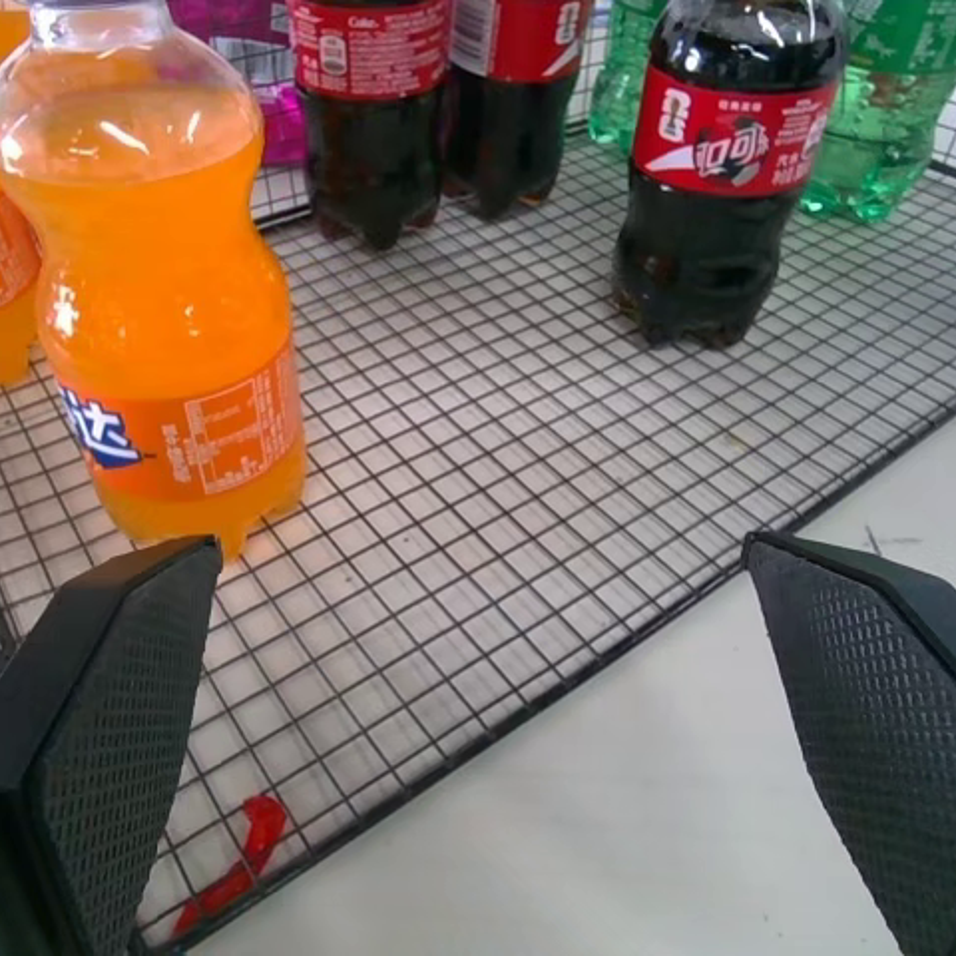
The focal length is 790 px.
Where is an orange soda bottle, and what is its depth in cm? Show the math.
Location: (158, 299)
Edge pixels: (38, 294), (276, 257)
Apparent size = √((276 - 38)² + (294 - 257)²) = 241 px
Physical size ≈ 5.7 cm
Depth = focal length · physical size / apparent size = 790 · 5.7 / 241 = 18.7 cm
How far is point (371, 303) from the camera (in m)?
0.328
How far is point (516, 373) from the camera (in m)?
0.297
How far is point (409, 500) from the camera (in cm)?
25.4
